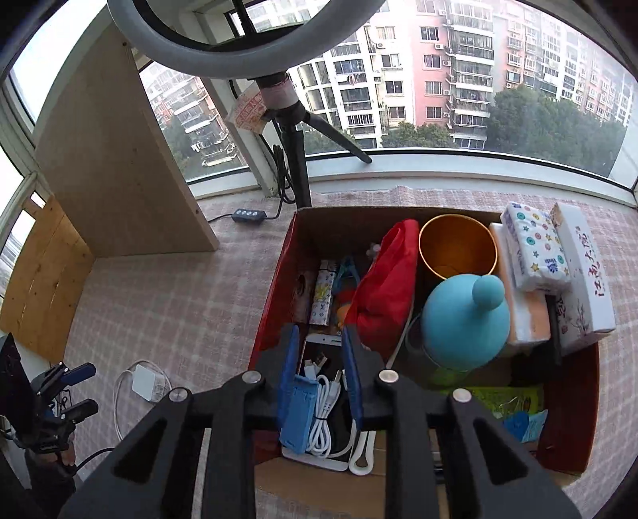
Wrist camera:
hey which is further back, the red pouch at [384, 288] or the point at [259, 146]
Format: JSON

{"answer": "point at [259, 146]"}

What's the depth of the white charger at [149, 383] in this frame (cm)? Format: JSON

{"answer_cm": 24.7}

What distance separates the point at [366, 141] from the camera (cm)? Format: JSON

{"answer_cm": 34.1}

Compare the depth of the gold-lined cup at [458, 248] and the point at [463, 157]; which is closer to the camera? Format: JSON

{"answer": "gold-lined cup at [458, 248]"}

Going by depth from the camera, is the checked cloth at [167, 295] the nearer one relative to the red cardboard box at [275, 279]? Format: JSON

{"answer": false}

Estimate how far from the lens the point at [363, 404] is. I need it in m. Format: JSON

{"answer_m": 0.069}

